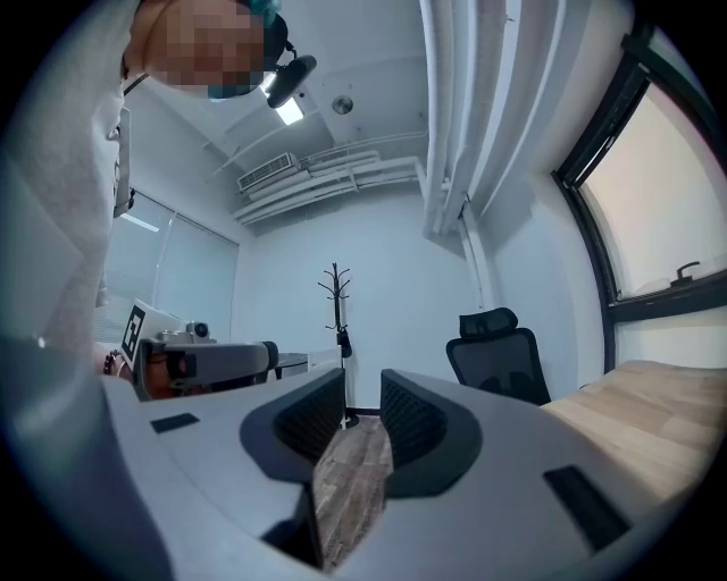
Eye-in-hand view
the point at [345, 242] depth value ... 2.11 metres
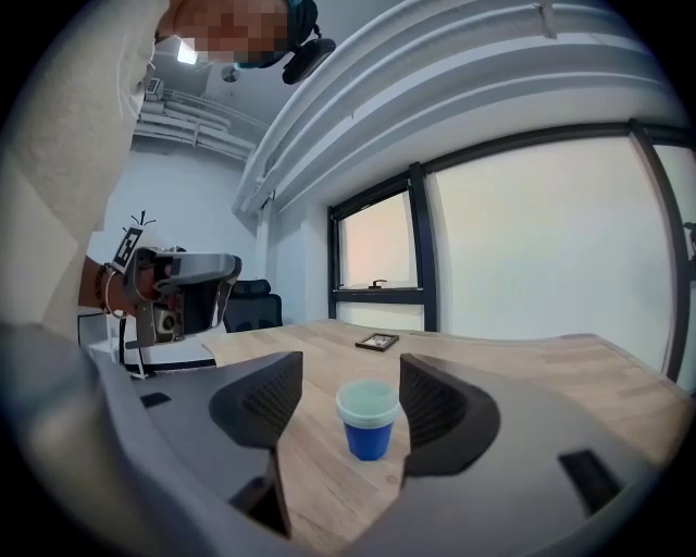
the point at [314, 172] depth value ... 1.36 metres
